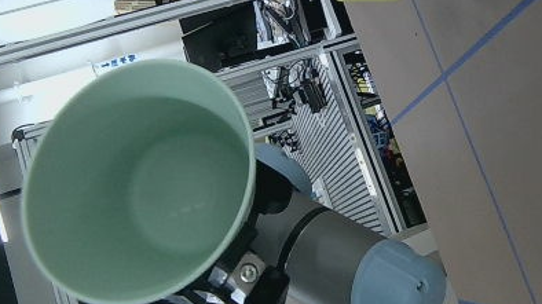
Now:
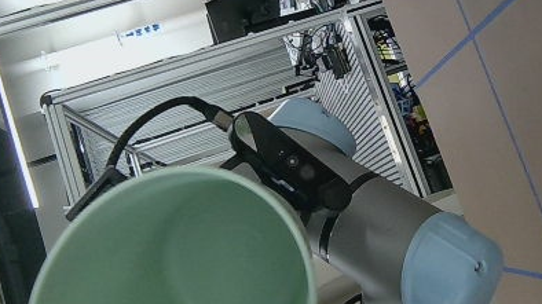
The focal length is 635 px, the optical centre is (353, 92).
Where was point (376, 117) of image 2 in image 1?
[351, 150]
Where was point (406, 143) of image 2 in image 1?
[381, 176]
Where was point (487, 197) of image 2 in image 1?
[461, 235]
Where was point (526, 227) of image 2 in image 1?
[499, 266]
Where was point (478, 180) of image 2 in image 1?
[452, 218]
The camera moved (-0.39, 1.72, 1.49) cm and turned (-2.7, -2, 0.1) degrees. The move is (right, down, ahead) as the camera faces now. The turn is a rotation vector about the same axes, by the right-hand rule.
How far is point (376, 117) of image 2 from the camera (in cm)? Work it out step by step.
Same point in image 1: (351, 150)
Lens distortion: small
Corrected for the turn = (351, 150) rotated by (2.7, 2, -0.1) degrees = (373, 120)
Shift in x = 373 - 376 = -3 px, too small to triangulate
Estimated depth ≈ 206.7 cm
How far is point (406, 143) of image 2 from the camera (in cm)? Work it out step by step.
Same point in image 1: (381, 176)
Lens distortion: small
Corrected for the turn = (381, 176) rotated by (2.7, 2, -0.1) degrees = (403, 146)
Shift in x = 403 - 406 = -3 px, too small to triangulate
Estimated depth ≈ 203.2 cm
